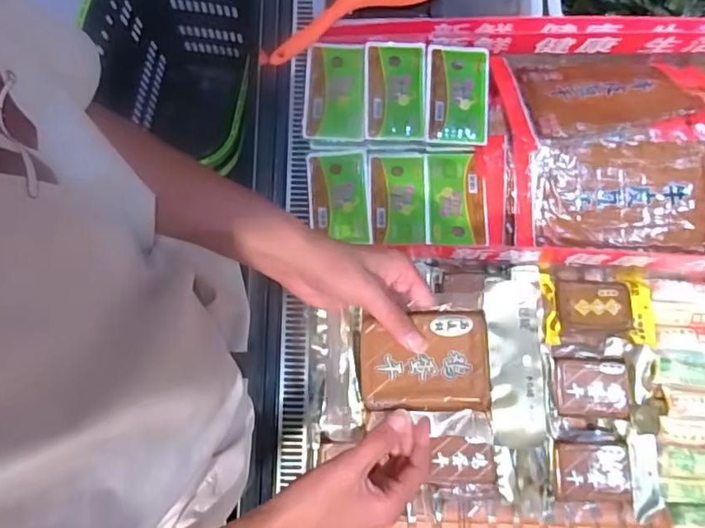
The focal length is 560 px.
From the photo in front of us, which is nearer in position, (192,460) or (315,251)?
(192,460)

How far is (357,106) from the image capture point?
80.7 cm

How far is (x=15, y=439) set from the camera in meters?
0.201

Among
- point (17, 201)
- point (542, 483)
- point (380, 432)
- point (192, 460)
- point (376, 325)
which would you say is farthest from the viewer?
point (542, 483)

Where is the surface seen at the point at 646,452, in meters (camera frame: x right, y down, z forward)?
(0.402, 0.259, 0.782)

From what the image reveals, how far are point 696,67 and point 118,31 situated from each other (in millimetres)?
1112

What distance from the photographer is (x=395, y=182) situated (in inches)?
32.36

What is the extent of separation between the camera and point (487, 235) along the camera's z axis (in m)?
0.808

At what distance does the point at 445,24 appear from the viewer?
807 millimetres

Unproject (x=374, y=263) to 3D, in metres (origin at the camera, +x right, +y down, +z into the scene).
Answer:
(0.018, 0.000, 0.465)

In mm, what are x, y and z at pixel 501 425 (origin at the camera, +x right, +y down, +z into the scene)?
(111, 121, 423)

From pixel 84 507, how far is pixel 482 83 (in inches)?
28.47

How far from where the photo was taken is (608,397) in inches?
30.85

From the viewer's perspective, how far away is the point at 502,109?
2.676ft

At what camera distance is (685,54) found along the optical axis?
34.47 inches

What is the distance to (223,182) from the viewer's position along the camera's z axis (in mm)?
449

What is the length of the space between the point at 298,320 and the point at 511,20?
0.522m

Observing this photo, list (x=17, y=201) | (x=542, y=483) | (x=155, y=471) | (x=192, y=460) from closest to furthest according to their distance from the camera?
(x=17, y=201) < (x=155, y=471) < (x=192, y=460) < (x=542, y=483)

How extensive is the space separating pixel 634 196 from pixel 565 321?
196mm

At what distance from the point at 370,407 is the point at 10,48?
346 millimetres

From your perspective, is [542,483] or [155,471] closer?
[155,471]

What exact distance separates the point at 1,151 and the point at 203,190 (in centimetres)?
20.8

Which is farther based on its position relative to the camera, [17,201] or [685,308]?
[685,308]
